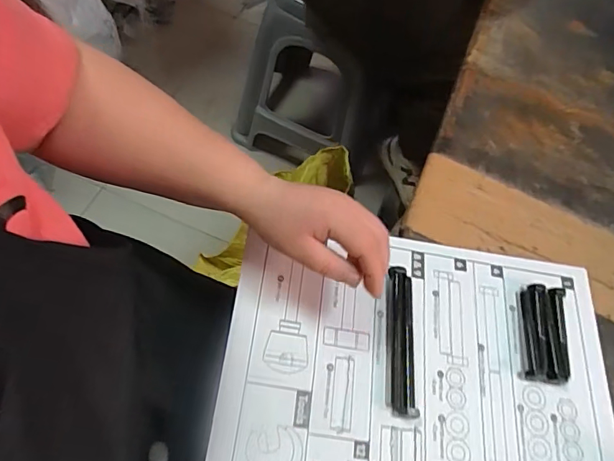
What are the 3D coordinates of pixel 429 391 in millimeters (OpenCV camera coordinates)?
(102, 134, 398)

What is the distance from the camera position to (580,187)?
0.55 m

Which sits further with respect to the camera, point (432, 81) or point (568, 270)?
point (432, 81)

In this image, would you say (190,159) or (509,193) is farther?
(509,193)

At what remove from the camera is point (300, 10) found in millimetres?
1064

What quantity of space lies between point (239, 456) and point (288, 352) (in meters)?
0.09

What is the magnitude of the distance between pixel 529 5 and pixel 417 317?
1.836ft

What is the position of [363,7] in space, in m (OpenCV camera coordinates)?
(0.104, -0.409, 0.877)

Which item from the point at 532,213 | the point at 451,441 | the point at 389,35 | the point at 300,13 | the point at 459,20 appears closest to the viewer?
the point at 451,441

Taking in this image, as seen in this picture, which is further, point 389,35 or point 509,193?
point 389,35

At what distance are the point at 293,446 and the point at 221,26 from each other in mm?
1767

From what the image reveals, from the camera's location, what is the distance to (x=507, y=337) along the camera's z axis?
433mm

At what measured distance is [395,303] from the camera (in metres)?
0.42

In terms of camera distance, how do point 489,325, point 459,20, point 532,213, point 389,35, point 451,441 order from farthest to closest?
1. point 389,35
2. point 459,20
3. point 532,213
4. point 489,325
5. point 451,441

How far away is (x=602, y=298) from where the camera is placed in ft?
1.58

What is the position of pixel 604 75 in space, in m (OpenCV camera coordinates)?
(0.409, -0.212, 0.661)

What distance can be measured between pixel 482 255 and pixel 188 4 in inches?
67.91

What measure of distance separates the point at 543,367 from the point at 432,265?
12.7 cm

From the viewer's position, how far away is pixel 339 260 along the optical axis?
0.35 metres

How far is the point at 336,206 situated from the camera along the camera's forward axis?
1.121ft

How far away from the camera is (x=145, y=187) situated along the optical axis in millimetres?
380

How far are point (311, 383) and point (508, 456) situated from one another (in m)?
0.17

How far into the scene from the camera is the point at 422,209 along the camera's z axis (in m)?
0.50
